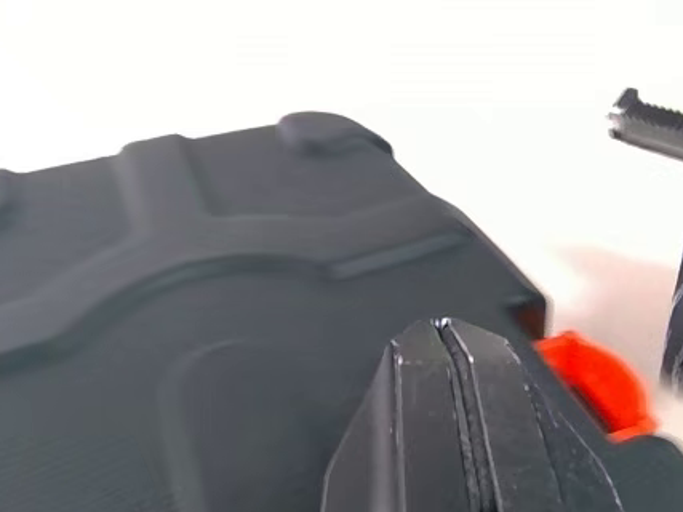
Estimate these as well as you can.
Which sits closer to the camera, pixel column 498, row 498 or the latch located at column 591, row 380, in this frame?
That's pixel column 498, row 498.
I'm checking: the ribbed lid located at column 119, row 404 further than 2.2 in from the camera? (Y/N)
Y
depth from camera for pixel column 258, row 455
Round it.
Somewhere near 4 in.
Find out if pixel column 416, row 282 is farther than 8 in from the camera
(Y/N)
N
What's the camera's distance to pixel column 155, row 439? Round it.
Looks like 4 in.
